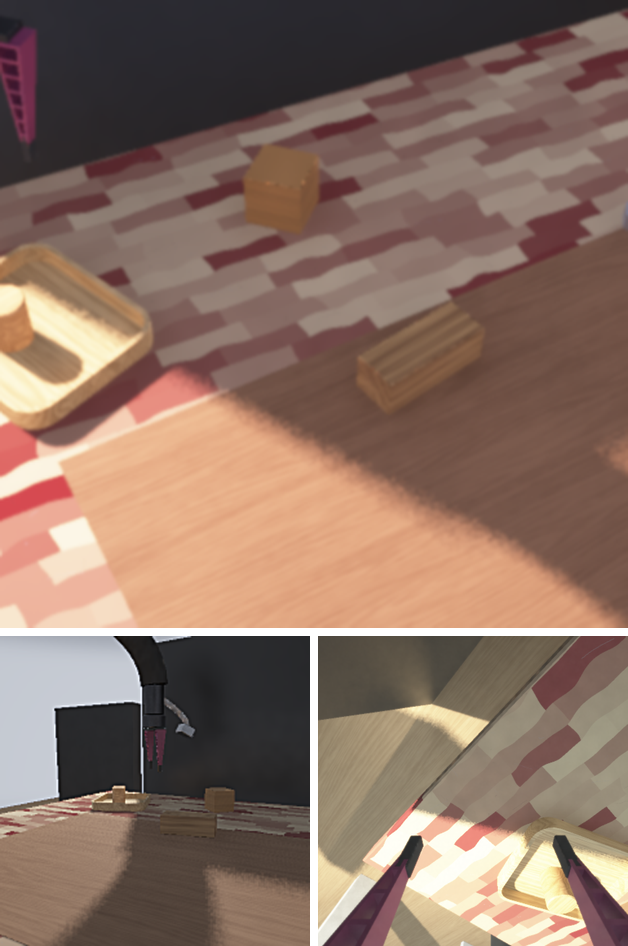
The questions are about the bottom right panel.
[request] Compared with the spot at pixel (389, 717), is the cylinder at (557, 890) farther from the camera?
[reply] nope
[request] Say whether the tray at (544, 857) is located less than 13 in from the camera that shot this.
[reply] yep
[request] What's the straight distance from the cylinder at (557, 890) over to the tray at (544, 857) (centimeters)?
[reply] ~3.4 cm
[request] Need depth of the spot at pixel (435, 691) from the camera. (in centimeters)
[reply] 86.0 cm from the camera.
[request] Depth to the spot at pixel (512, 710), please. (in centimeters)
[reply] Maybe 14.4 cm.
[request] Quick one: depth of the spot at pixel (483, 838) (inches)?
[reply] Its depth is about 7.9 in.
